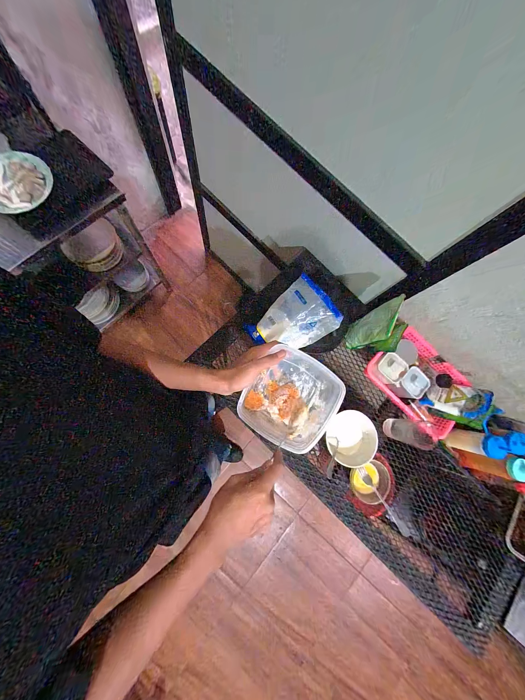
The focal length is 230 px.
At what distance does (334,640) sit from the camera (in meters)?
1.282

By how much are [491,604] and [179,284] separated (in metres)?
1.928

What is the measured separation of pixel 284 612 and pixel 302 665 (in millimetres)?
228

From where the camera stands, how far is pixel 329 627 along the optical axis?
4.253ft

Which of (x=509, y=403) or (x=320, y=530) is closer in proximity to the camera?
(x=509, y=403)

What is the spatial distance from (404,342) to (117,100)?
4.614 feet

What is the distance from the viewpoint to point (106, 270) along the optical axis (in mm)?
1035

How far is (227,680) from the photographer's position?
4.049 feet

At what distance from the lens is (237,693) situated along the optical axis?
121.5cm

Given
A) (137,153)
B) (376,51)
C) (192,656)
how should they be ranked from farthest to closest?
1. (192,656)
2. (137,153)
3. (376,51)

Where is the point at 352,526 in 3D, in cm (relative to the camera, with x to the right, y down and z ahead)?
(26.8, 52.8, 68.4)

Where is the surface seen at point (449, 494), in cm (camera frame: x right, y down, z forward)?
(59.8, 46.2, 73.0)

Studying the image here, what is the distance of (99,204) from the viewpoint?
2.576 ft

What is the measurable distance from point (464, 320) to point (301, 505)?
1.286m

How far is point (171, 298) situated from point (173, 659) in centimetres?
199.7

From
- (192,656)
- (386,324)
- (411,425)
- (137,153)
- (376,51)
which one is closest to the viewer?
(376,51)

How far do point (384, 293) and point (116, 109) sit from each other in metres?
1.272

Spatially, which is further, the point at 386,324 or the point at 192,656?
the point at 192,656

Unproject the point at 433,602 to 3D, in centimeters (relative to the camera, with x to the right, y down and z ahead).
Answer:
(50.1, 73.8, 66.8)

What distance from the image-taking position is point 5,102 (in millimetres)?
613

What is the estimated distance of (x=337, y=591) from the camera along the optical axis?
4.405ft

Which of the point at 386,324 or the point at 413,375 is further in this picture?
the point at 413,375

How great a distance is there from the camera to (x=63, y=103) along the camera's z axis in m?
0.867
